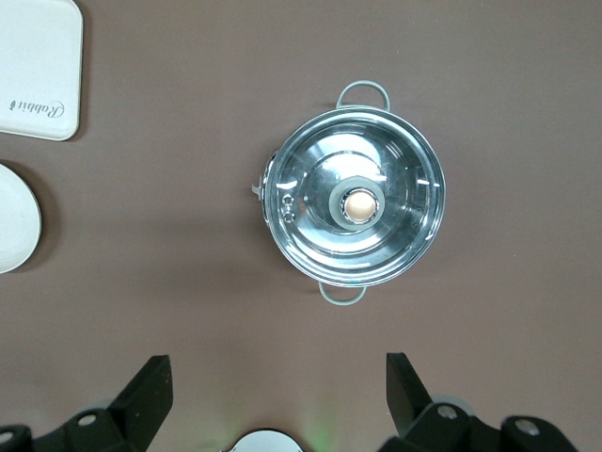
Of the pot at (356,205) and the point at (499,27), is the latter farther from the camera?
Yes
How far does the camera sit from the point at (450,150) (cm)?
60.3
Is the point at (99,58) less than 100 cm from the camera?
Yes
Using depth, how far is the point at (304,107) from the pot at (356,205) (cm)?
23.8
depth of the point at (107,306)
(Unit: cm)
65.4
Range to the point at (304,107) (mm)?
591
